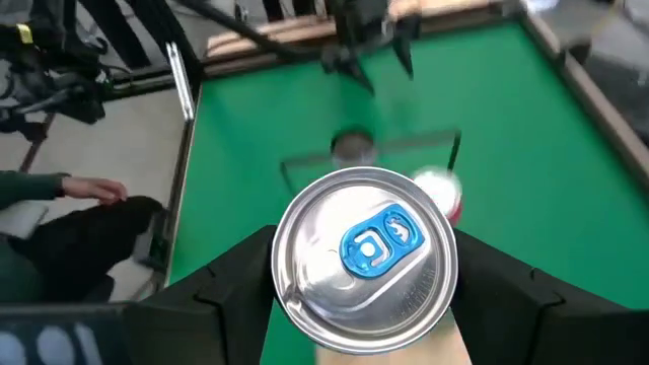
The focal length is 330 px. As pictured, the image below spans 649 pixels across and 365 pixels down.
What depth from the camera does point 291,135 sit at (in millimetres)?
626

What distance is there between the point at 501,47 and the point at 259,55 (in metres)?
0.52

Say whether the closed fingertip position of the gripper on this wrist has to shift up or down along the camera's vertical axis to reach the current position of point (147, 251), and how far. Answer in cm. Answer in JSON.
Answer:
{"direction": "down", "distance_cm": 8.1}

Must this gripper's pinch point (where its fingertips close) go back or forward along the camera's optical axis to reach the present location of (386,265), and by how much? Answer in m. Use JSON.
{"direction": "back", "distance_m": 0.022}

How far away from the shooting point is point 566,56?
0.60 meters

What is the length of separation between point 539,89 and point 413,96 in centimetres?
22.4

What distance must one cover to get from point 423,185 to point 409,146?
232mm

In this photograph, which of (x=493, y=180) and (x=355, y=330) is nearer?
(x=355, y=330)

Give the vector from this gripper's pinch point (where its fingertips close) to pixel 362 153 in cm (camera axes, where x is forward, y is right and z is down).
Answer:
(27.7, 2.8, -5.4)

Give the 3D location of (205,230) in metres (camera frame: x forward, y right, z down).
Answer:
(0.546, -0.206, 0.077)

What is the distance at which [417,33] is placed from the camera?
0.55m

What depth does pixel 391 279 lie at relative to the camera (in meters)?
0.09

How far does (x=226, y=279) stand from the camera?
0.226 feet

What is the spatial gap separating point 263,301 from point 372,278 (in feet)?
0.10

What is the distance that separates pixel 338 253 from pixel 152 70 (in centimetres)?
84.9

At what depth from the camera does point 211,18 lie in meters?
0.63

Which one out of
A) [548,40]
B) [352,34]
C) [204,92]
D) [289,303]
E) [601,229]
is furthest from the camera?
[204,92]

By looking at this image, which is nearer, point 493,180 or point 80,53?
point 493,180

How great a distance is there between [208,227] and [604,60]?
1.17 meters

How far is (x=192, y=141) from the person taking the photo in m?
0.66

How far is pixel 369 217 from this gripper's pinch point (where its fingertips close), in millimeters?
17

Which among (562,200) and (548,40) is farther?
(548,40)

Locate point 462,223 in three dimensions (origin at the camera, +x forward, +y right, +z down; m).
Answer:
(0.479, 0.195, 0.057)

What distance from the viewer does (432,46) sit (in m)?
0.69

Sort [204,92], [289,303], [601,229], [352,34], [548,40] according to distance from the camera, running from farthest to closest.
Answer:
[204,92]
[548,40]
[352,34]
[601,229]
[289,303]

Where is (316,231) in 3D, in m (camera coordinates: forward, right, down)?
(0.094, -0.004, 0.013)

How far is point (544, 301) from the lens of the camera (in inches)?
2.40
